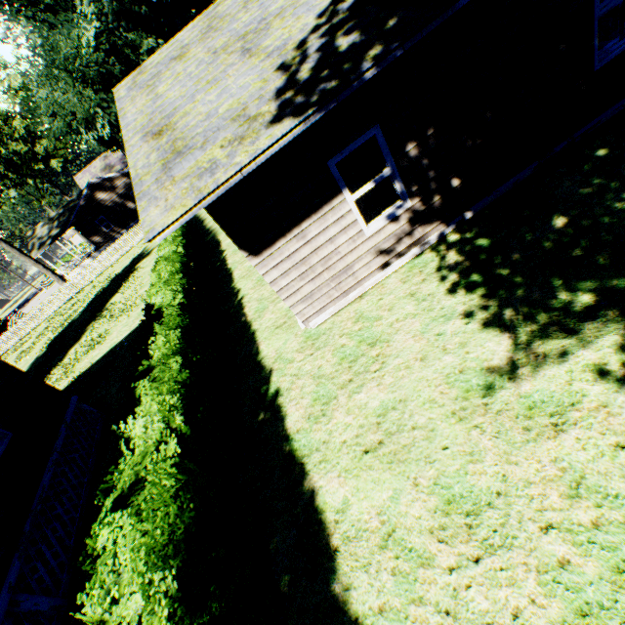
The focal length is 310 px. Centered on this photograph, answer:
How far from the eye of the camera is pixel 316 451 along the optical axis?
4.83 m

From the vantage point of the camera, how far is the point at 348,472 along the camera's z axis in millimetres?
4355

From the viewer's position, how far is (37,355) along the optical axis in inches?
828

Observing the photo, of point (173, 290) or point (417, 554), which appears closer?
point (417, 554)

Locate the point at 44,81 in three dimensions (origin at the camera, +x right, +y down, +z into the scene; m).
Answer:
(-28.74, -24.76, 33.50)

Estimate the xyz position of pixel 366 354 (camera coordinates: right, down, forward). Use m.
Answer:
(0.97, 0.74, 5.60)

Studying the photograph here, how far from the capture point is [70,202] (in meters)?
37.8

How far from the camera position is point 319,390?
5629mm

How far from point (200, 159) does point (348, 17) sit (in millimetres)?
2854

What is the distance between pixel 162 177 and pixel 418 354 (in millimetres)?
4675

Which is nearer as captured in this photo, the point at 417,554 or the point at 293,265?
the point at 417,554

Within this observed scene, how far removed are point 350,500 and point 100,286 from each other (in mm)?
28625

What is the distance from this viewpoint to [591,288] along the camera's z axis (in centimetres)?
423

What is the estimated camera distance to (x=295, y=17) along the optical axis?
512cm

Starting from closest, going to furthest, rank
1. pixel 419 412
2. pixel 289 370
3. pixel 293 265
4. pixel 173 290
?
pixel 419 412 → pixel 293 265 → pixel 289 370 → pixel 173 290

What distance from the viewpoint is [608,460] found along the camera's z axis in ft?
9.99

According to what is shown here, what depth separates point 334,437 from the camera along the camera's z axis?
4.84 metres

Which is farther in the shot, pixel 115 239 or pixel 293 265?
pixel 115 239

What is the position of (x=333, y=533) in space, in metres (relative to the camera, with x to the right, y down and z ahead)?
(0.26, 2.79, 3.94)

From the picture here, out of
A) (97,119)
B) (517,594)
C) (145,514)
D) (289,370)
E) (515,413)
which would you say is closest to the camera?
(517,594)

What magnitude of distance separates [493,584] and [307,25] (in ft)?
24.2

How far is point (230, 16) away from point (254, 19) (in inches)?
46.7

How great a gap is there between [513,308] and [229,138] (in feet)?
15.5
